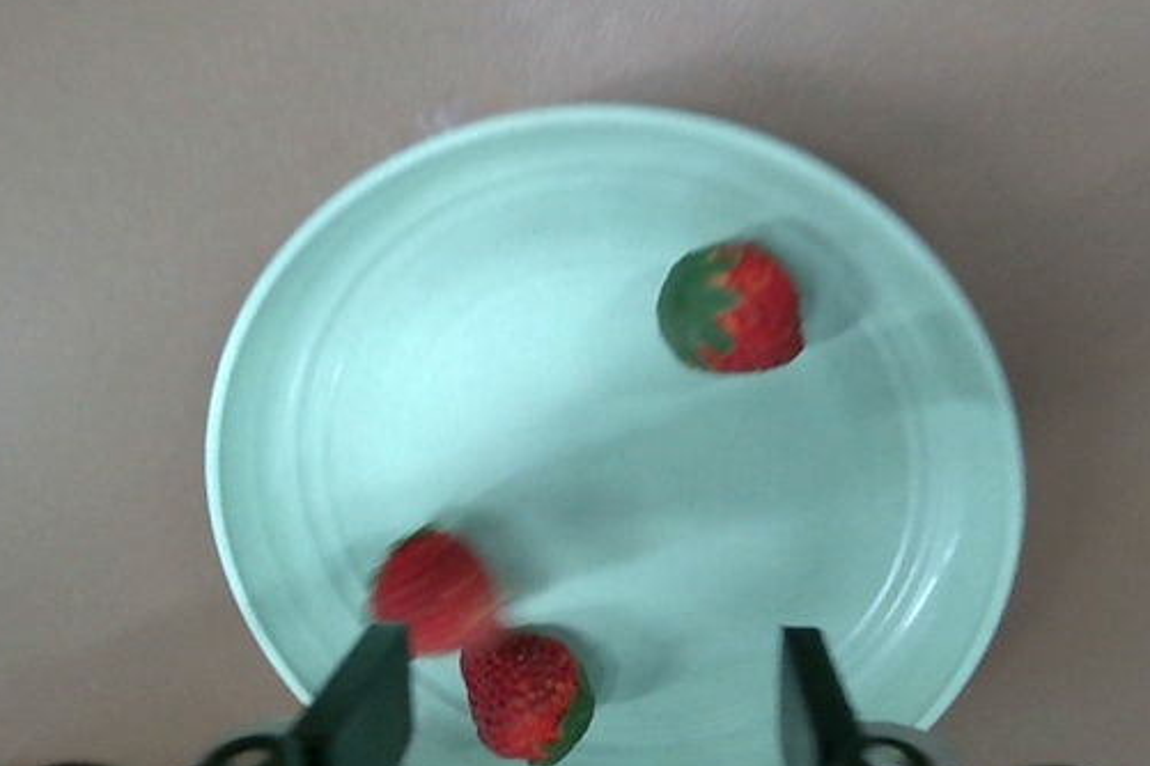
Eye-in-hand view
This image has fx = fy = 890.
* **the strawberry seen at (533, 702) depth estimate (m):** 0.229
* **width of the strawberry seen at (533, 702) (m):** 0.030
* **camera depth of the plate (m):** 0.229
